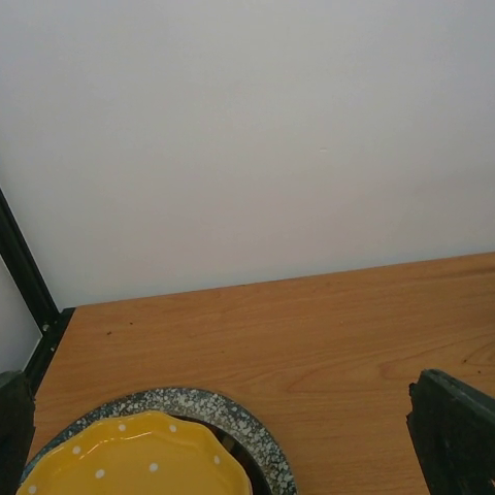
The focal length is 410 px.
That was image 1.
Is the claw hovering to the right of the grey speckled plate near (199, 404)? yes
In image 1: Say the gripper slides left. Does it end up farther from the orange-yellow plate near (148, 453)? no
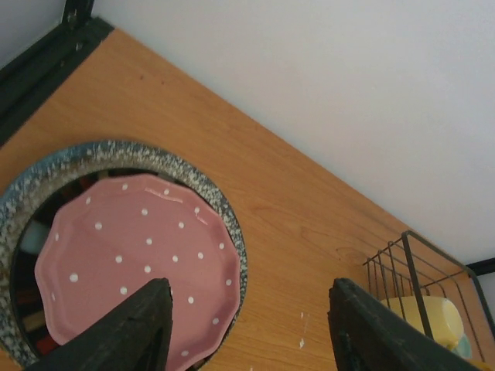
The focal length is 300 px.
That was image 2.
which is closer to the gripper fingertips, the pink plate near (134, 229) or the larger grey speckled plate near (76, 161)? the pink plate
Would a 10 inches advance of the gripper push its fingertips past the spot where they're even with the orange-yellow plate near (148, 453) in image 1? yes
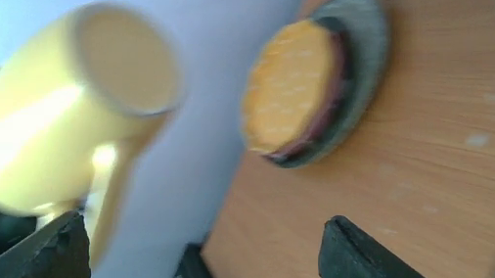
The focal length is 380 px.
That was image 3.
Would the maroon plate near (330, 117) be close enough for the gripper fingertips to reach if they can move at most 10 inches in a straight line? no
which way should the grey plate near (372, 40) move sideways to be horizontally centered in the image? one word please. left
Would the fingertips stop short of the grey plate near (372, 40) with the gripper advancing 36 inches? no
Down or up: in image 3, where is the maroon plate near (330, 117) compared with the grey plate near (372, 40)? down
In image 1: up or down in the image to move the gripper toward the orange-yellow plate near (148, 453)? down
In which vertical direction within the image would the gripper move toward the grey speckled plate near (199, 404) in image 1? down
